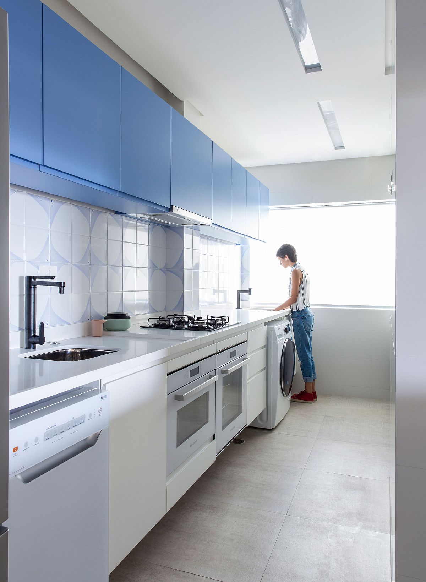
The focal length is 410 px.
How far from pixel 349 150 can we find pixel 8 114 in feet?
13.1

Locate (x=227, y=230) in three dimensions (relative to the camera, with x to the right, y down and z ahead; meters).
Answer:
(0.12, -0.50, 3.44)

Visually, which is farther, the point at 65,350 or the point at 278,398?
the point at 278,398

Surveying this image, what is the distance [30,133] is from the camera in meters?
1.38

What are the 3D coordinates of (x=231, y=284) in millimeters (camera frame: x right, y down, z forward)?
(200, -70, 4535)

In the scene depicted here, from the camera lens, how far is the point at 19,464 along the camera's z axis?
1.03m

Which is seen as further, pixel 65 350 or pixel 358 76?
pixel 358 76

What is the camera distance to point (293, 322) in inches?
163

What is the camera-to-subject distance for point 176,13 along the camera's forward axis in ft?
6.58

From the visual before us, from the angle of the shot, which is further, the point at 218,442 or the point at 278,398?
the point at 278,398

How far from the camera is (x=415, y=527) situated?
52.4 inches

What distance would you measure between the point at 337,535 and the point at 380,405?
239 cm

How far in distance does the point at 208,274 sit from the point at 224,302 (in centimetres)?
54

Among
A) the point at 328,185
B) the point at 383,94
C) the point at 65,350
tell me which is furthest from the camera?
the point at 328,185

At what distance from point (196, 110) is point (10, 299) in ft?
7.07

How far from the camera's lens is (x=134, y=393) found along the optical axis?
5.13ft

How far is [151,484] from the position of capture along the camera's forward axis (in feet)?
5.52

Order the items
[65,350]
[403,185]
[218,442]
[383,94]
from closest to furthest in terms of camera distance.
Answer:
[403,185] → [65,350] → [218,442] → [383,94]

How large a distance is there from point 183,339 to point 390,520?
129cm

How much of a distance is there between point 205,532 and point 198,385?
0.67 metres

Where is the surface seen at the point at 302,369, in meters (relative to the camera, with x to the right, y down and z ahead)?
(0.91, 0.80, 4.21)

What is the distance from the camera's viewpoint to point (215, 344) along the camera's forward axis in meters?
2.31

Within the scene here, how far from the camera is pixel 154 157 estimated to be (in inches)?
87.7
